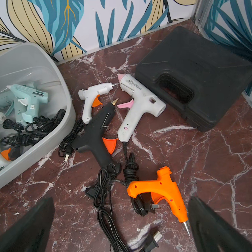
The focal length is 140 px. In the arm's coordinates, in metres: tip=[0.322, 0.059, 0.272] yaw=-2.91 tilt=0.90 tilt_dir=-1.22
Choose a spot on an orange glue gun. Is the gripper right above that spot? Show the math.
Orange glue gun: at (158, 189)
Where the gripper would land: (135, 197)
Gap right in the picture ≈ 0.049 m
Gap up in the picture ≈ 0.013 m
Picture right, in the arm's axes = (cos(yaw), sin(yaw)) = (cos(-2.91), sin(-2.91)) = (-0.973, -0.230)
Picture up, in the arm's axes = (-sin(yaw), cos(yaw)) = (0.230, -0.973)
Move = gap right × picture right + gap up × picture up = 0.049 × (-0.973, -0.230) + 0.013 × (0.230, -0.973) = (-0.045, -0.024) m
Target = tip + move = (0.322, 0.059) + (-0.045, -0.024) = (0.277, 0.035) m
Distance to move = √((-0.045)² + (-0.024)²) = 0.051 m
Lined up (within 0.02 m)? 0.051 ≥ 0.02, so no
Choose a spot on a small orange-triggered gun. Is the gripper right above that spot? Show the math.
Small orange-triggered gun: at (93, 95)
Where the gripper would land: (135, 197)
Gap right in the picture ≈ -0.112 m
Gap up in the picture ≈ 0.247 m
Picture right, in the arm's axes = (cos(yaw), sin(yaw)) = (cos(-2.91), sin(-2.91)) = (-0.973, -0.230)
Picture up, in the arm's axes = (-sin(yaw), cos(yaw)) = (0.230, -0.973)
Move = gap right × picture right + gap up × picture up = -0.112 × (-0.973, -0.230) + 0.247 × (0.230, -0.973) = (0.166, -0.215) m
Target = tip + move = (0.322, 0.059) + (0.166, -0.215) = (0.488, -0.156) m
Distance to move = √(0.166² + (-0.215)²) = 0.272 m
Lined up (within 0.02 m)? 0.272 ≥ 0.02, so no
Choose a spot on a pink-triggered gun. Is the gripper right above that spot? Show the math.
Pink-triggered gun: at (139, 102)
Where the gripper would land: (135, 197)
Gap right in the picture ≈ 0.018 m
Gap up in the picture ≈ 0.210 m
Picture right, in the arm's axes = (cos(yaw), sin(yaw)) = (cos(-2.91), sin(-2.91)) = (-0.973, -0.230)
Picture up, in the arm's axes = (-sin(yaw), cos(yaw)) = (0.230, -0.973)
Move = gap right × picture right + gap up × picture up = 0.018 × (-0.973, -0.230) + 0.210 × (0.230, -0.973) = (0.031, -0.208) m
Target = tip + move = (0.322, 0.059) + (0.031, -0.208) = (0.353, -0.149) m
Distance to move = √(0.031² + (-0.208)²) = 0.210 m
Lined up (within 0.02 m)? 0.210 ≥ 0.02, so no
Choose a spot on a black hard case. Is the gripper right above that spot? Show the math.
Black hard case: at (196, 76)
Where the gripper would land: (135, 197)
Gap right in the picture ≈ 0.155 m
Gap up in the picture ≈ 0.245 m
Picture right, in the arm's axes = (cos(yaw), sin(yaw)) = (cos(-2.91), sin(-2.91)) = (-0.973, -0.230)
Picture up, in the arm's axes = (-sin(yaw), cos(yaw)) = (0.230, -0.973)
Move = gap right × picture right + gap up × picture up = 0.155 × (-0.973, -0.230) + 0.245 × (0.230, -0.973) = (-0.094, -0.274) m
Target = tip + move = (0.322, 0.059) + (-0.094, -0.274) = (0.228, -0.215) m
Distance to move = √((-0.094)² + (-0.274)²) = 0.290 m
Lined up (within 0.02 m)? 0.290 ≥ 0.02, so no
